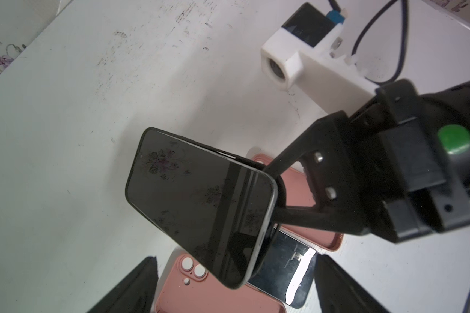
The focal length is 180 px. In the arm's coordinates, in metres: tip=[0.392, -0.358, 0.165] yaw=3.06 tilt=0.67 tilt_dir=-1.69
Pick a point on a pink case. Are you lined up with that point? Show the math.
Pink case: at (220, 309)
Going straight down, the gripper lands at: (237, 251)
Gap right in the image ≈ -0.018 m
Gap up in the image ≈ -0.092 m
Image right, in the arm's axes = (cos(yaw), sin(yaw)) = (cos(3.06), sin(3.06)) = (-0.997, 0.082)
Image up, in the arm's axes = (-sin(yaw), cos(yaw)) = (-0.082, -0.997)
Move = gap right × image right + gap up × image up = -0.018 × (-0.997, 0.082) + (-0.092) × (-0.082, -0.997) = (0.025, 0.090) m
New position = tip + move = (0.392, -0.358) + (0.025, 0.090) = (0.417, -0.268) m
Length of the move = √(0.025² + 0.090²) = 0.093 m
Lined up (within 0.02 m)? 0.093 ≥ 0.02, so no
